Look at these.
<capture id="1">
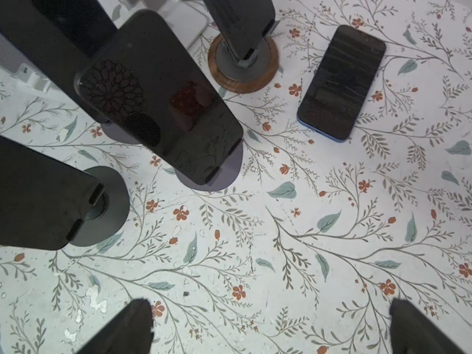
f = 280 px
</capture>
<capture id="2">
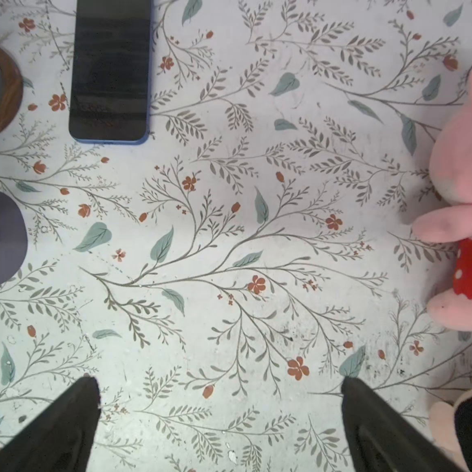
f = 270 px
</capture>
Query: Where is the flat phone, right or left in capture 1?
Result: right
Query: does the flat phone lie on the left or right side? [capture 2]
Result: left
